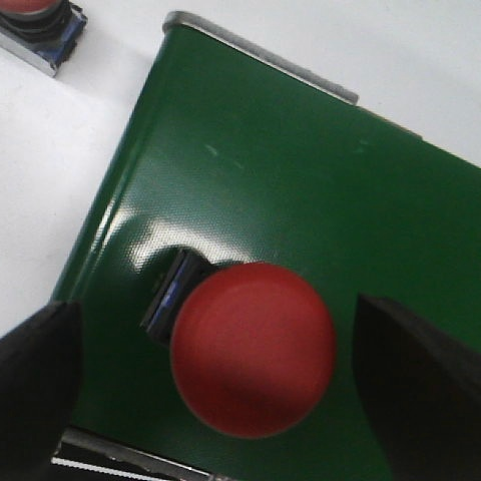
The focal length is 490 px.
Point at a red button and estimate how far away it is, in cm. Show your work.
Location: (254, 348)
Edges: (201, 420), (278, 266)
Span in pixels = √((278 - 201)² + (420 - 266)²) = 172 px
Actual span ≈ 4.1 cm
Distance = focal length · actual span / span in pixels = 490 · 4.1 / 172 = 11.7 cm
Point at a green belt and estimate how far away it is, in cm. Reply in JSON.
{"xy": [298, 170], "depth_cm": 19.2}
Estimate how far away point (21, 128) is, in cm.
23.9
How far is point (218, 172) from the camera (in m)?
0.186
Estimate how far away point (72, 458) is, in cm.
19.8
